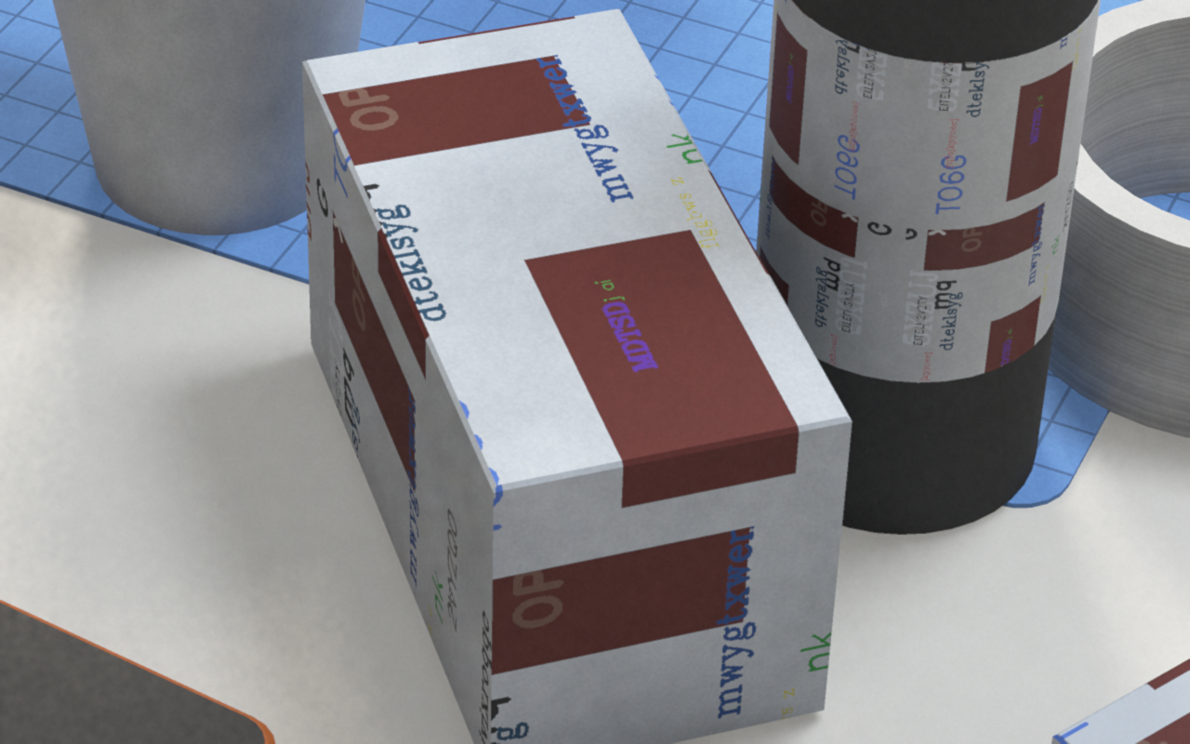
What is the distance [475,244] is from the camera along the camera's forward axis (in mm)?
679

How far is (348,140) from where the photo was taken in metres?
0.70

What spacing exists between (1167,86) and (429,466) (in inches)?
8.31

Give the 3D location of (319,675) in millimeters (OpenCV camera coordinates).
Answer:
(-52, 58, 699)

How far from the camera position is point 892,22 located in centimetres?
65.3

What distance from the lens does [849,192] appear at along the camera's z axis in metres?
0.68

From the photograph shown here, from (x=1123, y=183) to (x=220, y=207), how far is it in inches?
7.78

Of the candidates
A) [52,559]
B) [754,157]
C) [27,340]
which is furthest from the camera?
[754,157]

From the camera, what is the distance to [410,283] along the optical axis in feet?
2.20

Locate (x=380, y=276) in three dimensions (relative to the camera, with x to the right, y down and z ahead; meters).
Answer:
(-0.040, -0.018, 0.687)

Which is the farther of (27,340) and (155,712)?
(27,340)

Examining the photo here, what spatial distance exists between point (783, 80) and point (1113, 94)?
0.13 m

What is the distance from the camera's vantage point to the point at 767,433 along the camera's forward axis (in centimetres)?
64.1

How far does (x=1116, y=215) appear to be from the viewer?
0.73 metres

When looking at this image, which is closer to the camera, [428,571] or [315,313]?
[428,571]

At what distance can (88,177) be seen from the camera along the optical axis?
812 mm

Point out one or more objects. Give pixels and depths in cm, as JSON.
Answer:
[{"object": "box", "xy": [571, 388], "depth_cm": 64.9}]

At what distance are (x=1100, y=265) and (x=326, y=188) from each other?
0.16 metres
